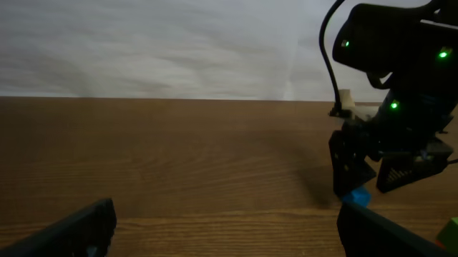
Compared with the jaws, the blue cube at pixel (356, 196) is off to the right.
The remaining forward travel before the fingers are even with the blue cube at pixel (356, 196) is 18.3 cm.
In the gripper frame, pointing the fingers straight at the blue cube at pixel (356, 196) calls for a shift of 17.0 cm right and 15.1 cm down.
